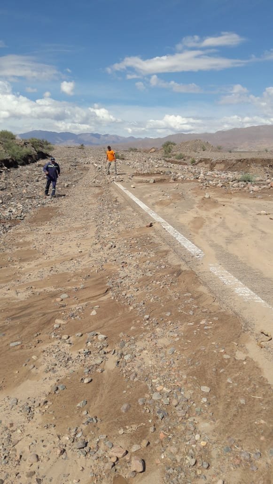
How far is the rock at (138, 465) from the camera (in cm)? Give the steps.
Edge pixels: (138, 456), (138, 473)
True span ≈ 10.5 cm
Apparent span = 473 − 456 = 17 px
Focal length ≈ 330 px
Distance from the camera = focal length × true span / apparent span = 330 × 10.5 / 17 = 203.8 cm
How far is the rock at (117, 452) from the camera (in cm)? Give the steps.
Edge pixels: (108, 452), (127, 452)
True span ≈ 12.1 cm
Apparent span = 127 − 108 = 19 px
Distance from the camera = focal length × true span / apparent span = 330 × 12.1 / 19 = 210.2 cm
